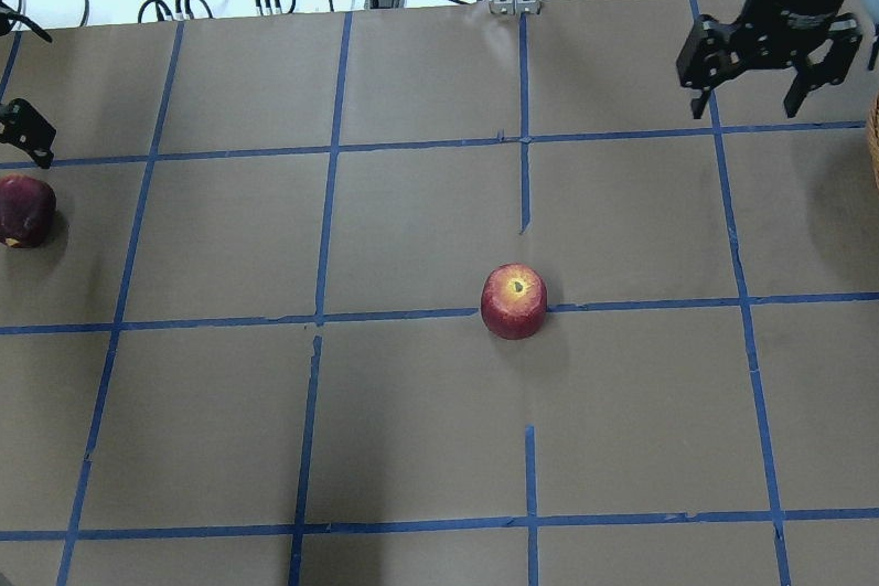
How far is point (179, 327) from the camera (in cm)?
90.3
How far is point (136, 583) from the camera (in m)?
0.779
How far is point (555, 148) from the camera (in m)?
0.975
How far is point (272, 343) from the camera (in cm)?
88.9
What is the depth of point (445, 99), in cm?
101.2
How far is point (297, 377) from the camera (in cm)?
86.5
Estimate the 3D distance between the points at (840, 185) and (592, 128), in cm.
31.0
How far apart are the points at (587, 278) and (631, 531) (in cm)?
28.9
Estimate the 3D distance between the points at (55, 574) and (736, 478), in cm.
70.7
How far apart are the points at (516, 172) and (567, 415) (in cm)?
31.9
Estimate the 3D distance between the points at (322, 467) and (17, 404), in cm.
36.4
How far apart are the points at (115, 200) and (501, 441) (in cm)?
59.3
